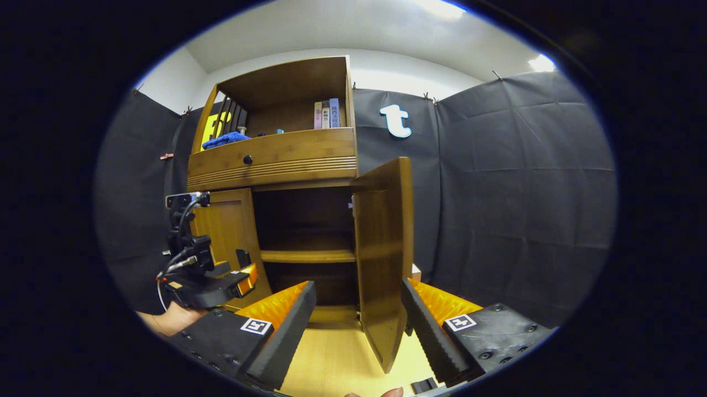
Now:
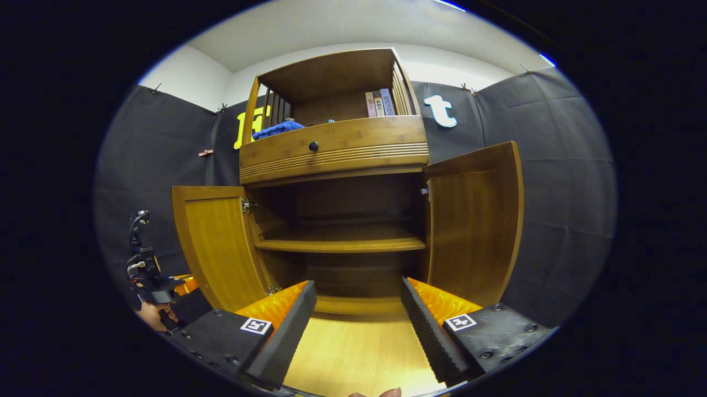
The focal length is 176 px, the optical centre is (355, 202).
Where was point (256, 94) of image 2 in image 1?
[212, 101]
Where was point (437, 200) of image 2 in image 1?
[358, 215]
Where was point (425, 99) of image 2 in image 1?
[381, 108]
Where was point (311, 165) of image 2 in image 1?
[246, 178]
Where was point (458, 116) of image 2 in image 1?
[413, 126]
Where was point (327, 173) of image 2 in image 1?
[261, 185]
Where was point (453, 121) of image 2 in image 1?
[407, 131]
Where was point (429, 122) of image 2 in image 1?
[382, 132]
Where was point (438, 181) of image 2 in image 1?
[357, 196]
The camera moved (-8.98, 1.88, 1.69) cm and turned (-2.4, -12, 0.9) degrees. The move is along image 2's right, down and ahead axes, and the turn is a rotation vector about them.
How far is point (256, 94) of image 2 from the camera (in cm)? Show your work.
In image 1: (212, 101)
Lens distortion: too large to triangulate
Depth by eye ≈ 48.4 cm
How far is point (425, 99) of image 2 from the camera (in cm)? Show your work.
In image 1: (381, 108)
Lens distortion: too large to triangulate
Depth by eye ≈ 86.8 cm
